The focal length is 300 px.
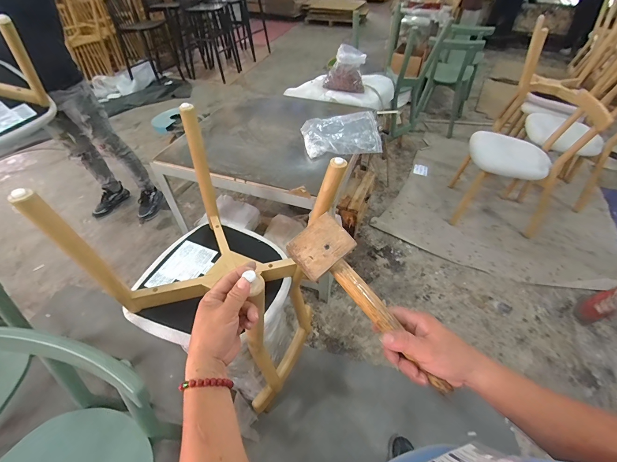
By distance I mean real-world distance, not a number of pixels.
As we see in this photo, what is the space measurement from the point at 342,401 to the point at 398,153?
6.821 feet

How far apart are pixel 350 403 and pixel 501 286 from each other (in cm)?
106.9

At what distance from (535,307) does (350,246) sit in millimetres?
1642

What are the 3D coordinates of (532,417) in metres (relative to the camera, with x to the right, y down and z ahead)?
(0.247, 0.206, 0.330)

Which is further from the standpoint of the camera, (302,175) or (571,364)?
(571,364)

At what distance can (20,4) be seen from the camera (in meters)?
1.252

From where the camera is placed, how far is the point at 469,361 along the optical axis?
355mm

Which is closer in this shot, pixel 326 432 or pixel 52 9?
pixel 326 432

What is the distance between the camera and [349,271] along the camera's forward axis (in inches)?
16.04

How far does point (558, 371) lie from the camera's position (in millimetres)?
1294

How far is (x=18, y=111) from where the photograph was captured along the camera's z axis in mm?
1292

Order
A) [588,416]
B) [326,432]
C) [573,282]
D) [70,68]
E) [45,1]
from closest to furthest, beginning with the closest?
[588,416] < [326,432] < [45,1] < [70,68] < [573,282]

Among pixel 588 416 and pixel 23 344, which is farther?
pixel 23 344

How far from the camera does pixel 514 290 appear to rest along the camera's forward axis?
5.368 ft

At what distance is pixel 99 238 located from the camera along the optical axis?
6.229 ft

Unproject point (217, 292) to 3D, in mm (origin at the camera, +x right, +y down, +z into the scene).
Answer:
(-127, 85, 413)

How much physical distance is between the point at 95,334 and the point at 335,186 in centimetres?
150.0

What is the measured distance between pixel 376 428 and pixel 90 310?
1520 millimetres

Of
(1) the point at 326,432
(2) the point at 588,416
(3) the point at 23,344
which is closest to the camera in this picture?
(2) the point at 588,416

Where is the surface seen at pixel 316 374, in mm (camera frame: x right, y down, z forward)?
(36, 633, 1320)

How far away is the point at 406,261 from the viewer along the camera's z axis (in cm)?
177.4

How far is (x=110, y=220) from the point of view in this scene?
6.859 feet

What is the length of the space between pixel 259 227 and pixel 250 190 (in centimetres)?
61.5
